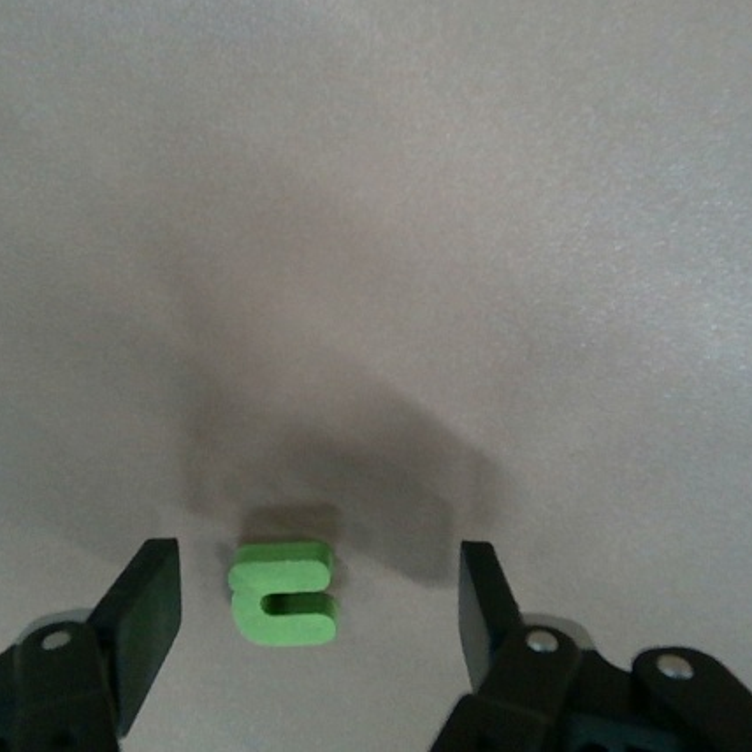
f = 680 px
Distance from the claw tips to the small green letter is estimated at 0.9 centimetres.
